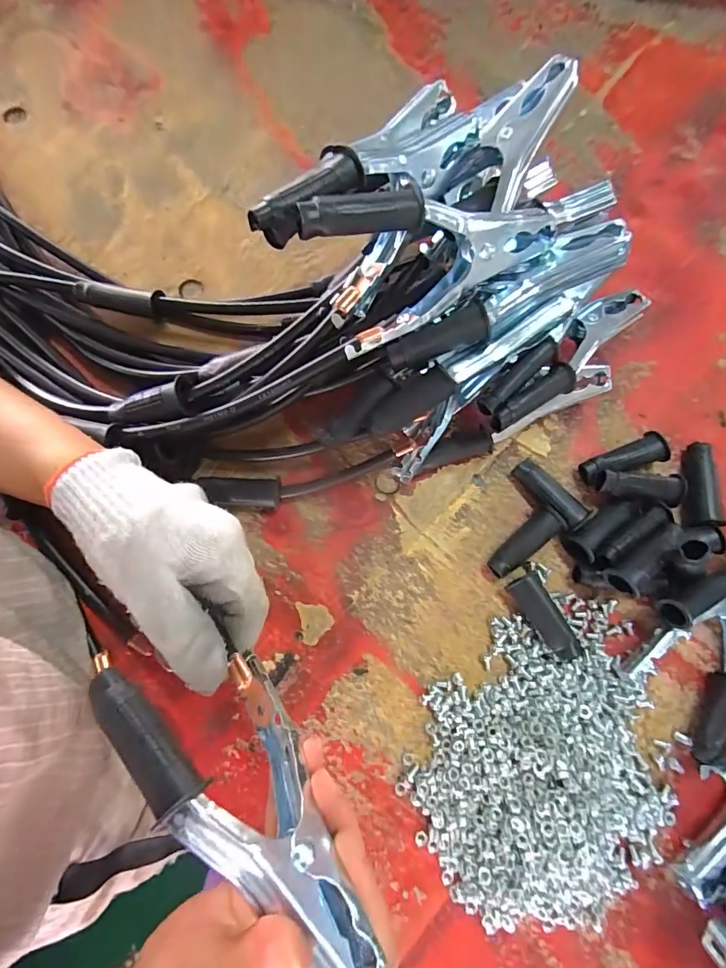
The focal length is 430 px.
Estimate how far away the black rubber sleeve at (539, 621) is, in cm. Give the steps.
Edges: (518, 578), (569, 661)
Real size ≈ 6.8 cm
Apparent size = √((569 − 518)² + (661 − 578)²) = 97 px
Distance = focal length × real size / apparent size = 430 × 6.8 / 97 = 30.1 cm
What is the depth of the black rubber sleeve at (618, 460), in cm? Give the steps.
Edges: (580, 478), (667, 442)
Real size ≈ 7.3 cm
Apparent size = √((667 − 580)² + (478 − 442)²) = 94 px
Distance = focal length × real size / apparent size = 430 × 7.3 / 94 = 33.4 cm
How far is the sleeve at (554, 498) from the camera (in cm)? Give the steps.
Edges: (516, 465), (580, 523)
Real size ≈ 6.5 cm
Apparent size = √((580 − 516)² + (523 − 465)²) = 86 px
Distance = focal length × real size / apparent size = 430 × 6.5 / 86 = 32.5 cm
